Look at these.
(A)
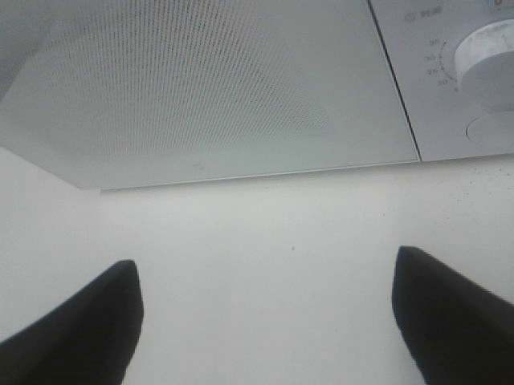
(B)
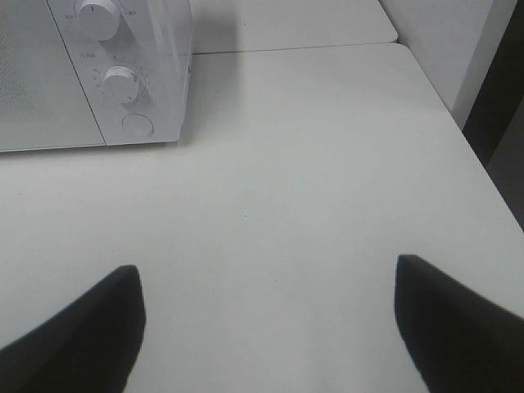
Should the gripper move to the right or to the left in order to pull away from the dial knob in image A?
Left

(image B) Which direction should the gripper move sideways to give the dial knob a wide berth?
Right

